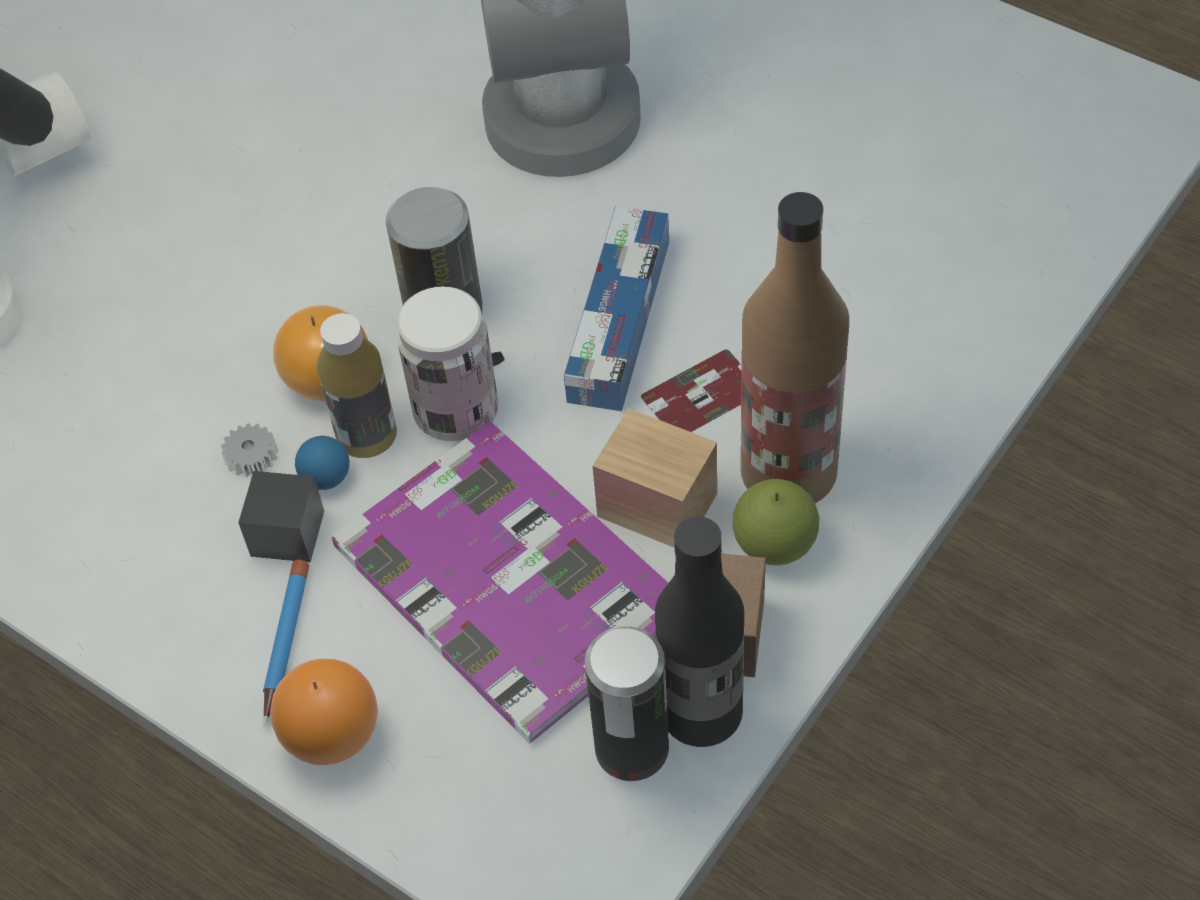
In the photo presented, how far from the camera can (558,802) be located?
4.588 ft

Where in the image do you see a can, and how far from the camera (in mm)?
(432, 243), 1550 mm

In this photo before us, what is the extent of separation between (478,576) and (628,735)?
212 mm

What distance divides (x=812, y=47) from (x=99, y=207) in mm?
663

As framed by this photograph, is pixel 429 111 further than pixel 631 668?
Yes

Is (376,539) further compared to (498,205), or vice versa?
(498,205)

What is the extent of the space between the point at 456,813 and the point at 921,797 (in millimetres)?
1085

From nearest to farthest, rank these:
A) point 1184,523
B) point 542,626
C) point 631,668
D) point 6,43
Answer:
point 631,668 < point 542,626 < point 6,43 < point 1184,523

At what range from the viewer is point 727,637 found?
1.31 metres

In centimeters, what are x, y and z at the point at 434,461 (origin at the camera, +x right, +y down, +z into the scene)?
(-13.0, 0.9, 155.9)

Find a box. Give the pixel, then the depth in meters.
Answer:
[617, 309], 1.608 meters

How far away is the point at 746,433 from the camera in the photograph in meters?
1.49

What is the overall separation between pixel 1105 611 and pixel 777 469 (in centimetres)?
113.4

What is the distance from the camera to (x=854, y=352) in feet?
5.31

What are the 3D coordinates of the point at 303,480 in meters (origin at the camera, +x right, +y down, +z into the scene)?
(-0.227, 0.023, 1.513)

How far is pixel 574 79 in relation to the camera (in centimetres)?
169.4

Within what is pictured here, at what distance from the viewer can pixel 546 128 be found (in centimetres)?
173.6

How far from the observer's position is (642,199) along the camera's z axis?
1.73m

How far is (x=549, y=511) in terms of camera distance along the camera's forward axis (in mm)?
1526
